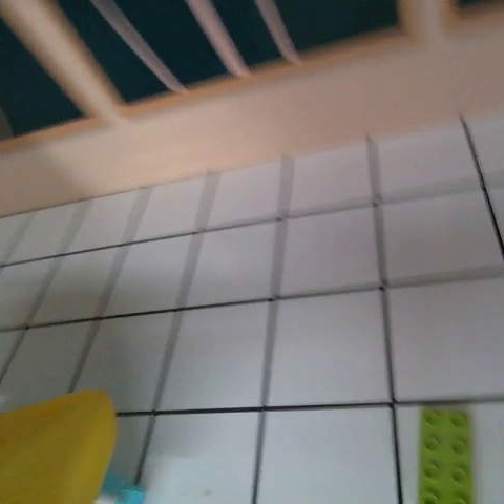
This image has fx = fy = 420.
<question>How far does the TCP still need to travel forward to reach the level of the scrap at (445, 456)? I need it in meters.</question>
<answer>Around 0.112 m to go.</answer>
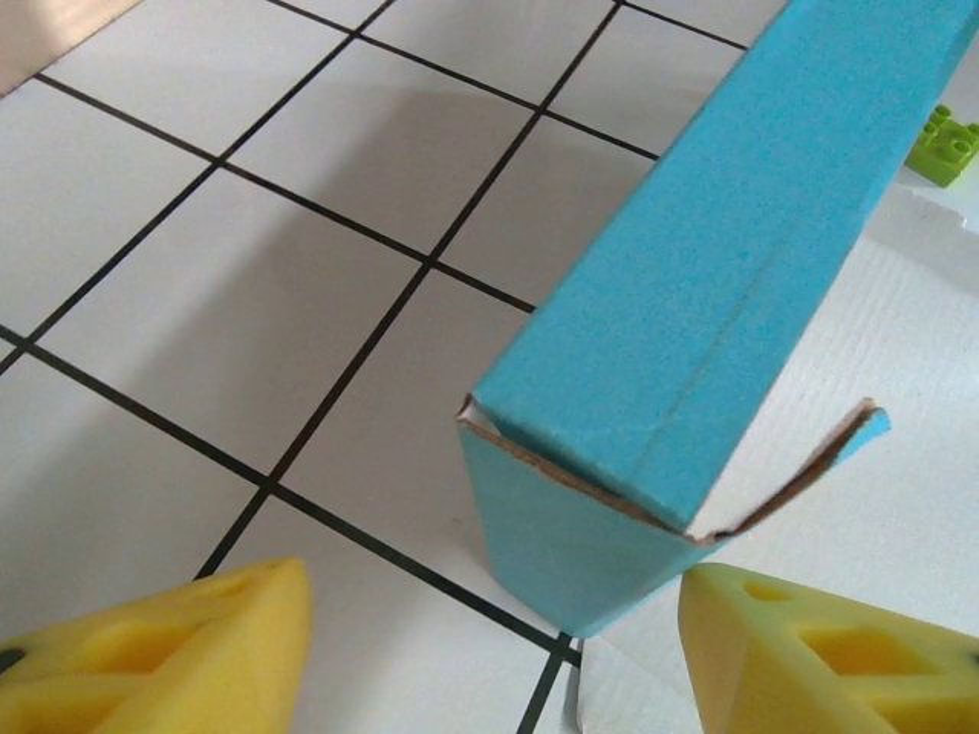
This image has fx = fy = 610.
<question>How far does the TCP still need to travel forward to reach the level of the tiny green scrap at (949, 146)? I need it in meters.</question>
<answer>Around 0.214 m to go.</answer>
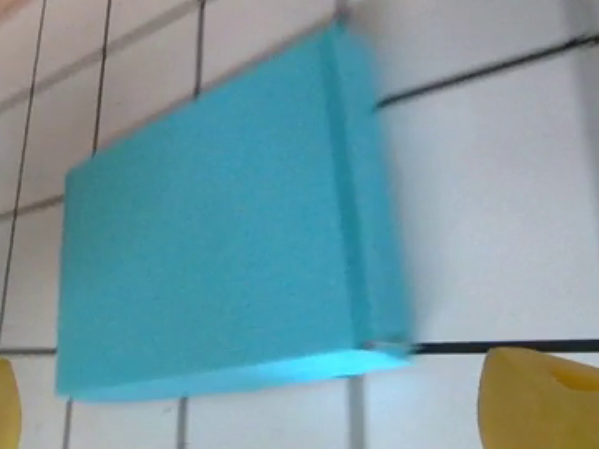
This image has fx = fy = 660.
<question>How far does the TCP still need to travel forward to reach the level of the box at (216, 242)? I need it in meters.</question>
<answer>Around 0.171 m to go.</answer>
